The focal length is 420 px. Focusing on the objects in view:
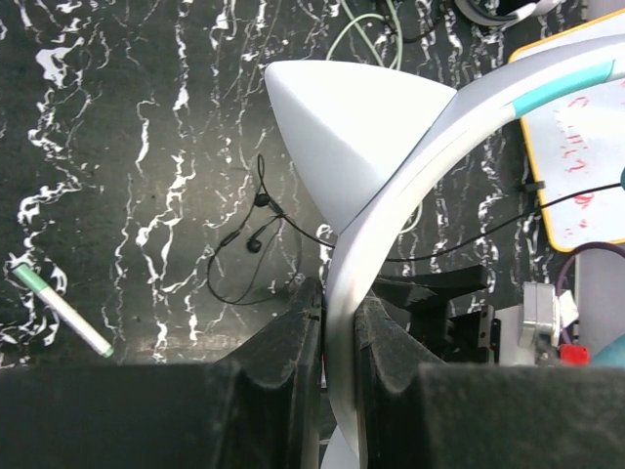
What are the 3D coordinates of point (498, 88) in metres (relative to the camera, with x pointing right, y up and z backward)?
(0.043, 0.033, -0.093)

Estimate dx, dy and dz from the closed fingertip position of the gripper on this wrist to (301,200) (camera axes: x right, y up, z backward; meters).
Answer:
(-0.023, 0.063, -0.402)

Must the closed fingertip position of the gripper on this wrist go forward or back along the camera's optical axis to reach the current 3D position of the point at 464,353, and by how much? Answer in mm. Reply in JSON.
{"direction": "forward", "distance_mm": 217}

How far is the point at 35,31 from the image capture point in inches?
17.50

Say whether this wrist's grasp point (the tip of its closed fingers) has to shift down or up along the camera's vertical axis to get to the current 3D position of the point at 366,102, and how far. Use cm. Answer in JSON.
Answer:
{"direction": "up", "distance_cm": 5.2}

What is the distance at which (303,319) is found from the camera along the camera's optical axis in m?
0.105

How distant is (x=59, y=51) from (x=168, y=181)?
165mm

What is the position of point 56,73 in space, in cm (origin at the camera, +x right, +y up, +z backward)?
(-26.1, 16.4, -45.1)

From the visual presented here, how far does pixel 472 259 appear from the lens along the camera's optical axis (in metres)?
0.663

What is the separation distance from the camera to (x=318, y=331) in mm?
106

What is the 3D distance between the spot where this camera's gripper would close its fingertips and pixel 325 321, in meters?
0.034

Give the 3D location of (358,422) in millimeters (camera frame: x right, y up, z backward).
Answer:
(12, -47, -105)

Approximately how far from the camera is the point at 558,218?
0.689 m

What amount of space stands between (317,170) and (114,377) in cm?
8.6

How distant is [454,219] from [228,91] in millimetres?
381

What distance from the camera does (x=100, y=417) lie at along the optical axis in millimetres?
32

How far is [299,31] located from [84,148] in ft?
0.977

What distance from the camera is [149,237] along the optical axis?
481mm

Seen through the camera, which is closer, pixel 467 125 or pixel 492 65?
pixel 467 125

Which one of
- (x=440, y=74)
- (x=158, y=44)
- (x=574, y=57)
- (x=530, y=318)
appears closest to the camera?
(x=574, y=57)

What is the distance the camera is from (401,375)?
0.069 meters

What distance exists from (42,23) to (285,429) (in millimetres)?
530

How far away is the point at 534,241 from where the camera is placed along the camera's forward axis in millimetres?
720

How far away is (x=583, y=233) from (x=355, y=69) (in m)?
0.722

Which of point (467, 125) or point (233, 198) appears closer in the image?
point (467, 125)

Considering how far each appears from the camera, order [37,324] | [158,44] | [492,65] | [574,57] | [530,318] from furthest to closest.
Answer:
[492,65]
[158,44]
[37,324]
[530,318]
[574,57]

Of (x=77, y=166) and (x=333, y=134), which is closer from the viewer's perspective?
(x=333, y=134)
